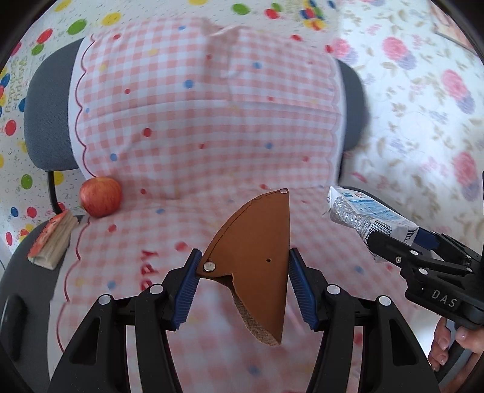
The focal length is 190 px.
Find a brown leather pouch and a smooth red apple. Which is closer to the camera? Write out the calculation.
Brown leather pouch: pixel (257, 257), depth ≈ 11.1 cm
Smooth red apple: pixel (100, 196), depth ≈ 23.3 cm
Comparison: 11.1 < 23.3
Closer to the camera: brown leather pouch
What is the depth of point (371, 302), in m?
0.065
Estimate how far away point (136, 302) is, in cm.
6.2
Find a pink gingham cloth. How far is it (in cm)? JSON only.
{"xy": [212, 127], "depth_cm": 28.5}
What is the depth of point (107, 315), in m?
0.051
